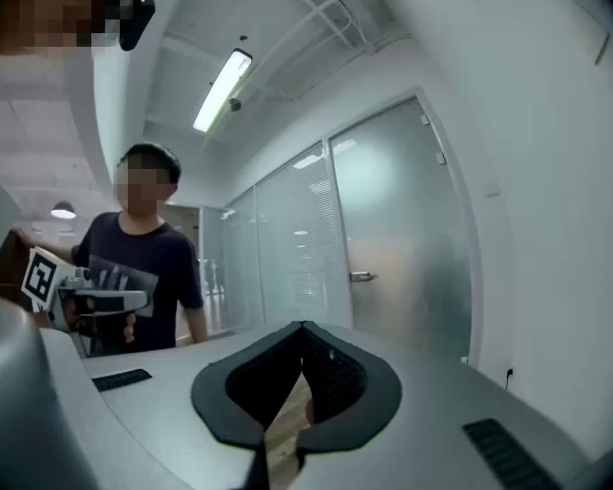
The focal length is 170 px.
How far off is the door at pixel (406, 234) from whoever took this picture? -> 1.05 metres
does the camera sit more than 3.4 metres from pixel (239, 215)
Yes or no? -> no
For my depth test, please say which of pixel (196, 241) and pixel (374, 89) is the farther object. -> pixel (196, 241)
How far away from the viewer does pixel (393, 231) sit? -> 1.11 metres
